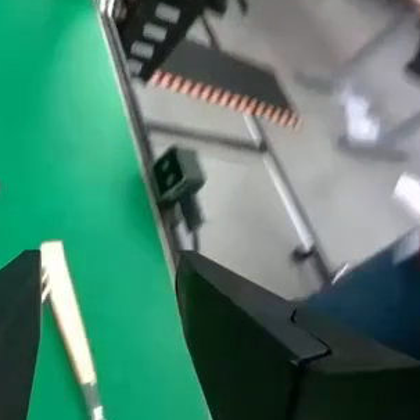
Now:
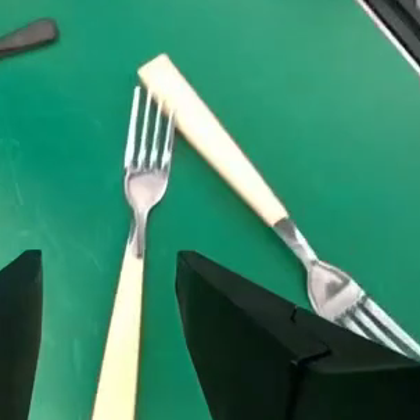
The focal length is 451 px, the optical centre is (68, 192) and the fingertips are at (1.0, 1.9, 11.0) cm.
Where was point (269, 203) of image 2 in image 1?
[87, 369]
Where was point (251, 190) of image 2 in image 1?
[80, 359]
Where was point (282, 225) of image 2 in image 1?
[89, 389]
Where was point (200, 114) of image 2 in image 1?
[68, 295]
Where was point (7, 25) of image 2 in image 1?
out of view
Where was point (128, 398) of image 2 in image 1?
out of view
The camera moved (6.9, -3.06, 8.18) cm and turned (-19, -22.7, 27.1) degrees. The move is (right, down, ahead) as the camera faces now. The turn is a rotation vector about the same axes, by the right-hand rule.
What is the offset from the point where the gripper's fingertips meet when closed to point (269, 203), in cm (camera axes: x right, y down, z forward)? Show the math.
In image 1: (87, 369)
Lens distortion: small
Without the rotation = (87, 369) rotated by (19, 22.7, -27.1) degrees = (318, 153)
Disparity in y = 153 − 203 = -50 px
Pixels from centre = 153 − 192 = -39 px
Depth = (focal length × move down − pixels from centre × move ahead) / disparity = (451 × (-3.06) − (-39) × 8.18) / (-50) = (-1380.06 − (-319.02)) / (-50) = -1061.04 / (-50) = 21.2 cm
Right of the camera = (x − centre x) × depth / focal length = (269 − 68) × 21.2 / 451 = 9.4 cm
Down from the camera = (y − centre y) × depth / focal length = (203 − 192) × 21.2 / 451 = 0.5 cm
Offset = (right, down, depth) − fingertips = (9.4, 0.5, 21.2) − (1.0, 1.9, 11.0) = (8.4, -1.4, 10.2) cm
Between the fingers? no
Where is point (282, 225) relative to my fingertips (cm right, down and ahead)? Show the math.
In image 1: (89, 389)
Lens distortion: small
Without the rotation = (89, 389) rotated by (19, 22.7, -27.1) degrees = (328, 170)
Disparity in y = 170 − 225 = -55 px
Pixels from centre = 170 − 192 = -22 px
Depth = (focal length × move down − pixels from centre × move ahead) / disparity = (451 × (-3.06) − (-22) × 8.18) / (-55) = (-1380.06 − (-179.96)) / (-55) = -1200.1 / (-55) = 21.8 cm
Right of the camera = (x − centre x) × depth / focal length = (282 − 68) × 21.8 / 451 = 10.3 cm
Down from the camera = (y − centre y) × depth / focal length = (225 − 192) × 21.8 / 451 = 1.6 cm
Offset = (right, down, depth) − fingertips = (10.3, 1.6, 21.8) − (1.0, 1.9, 11.0) = (9.3, -0.3, 10.8) cm
Between the fingers? no
